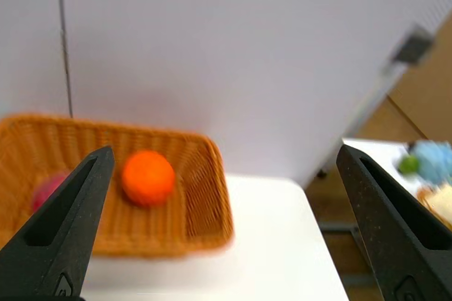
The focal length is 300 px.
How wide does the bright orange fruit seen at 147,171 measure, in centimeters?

Around 7 centimeters across.

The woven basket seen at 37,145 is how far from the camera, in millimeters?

Maybe 418 millimeters.

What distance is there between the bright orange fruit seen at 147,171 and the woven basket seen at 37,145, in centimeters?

Roughly 17 centimeters in a straight line.

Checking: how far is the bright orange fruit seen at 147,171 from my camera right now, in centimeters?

Around 38 centimeters.

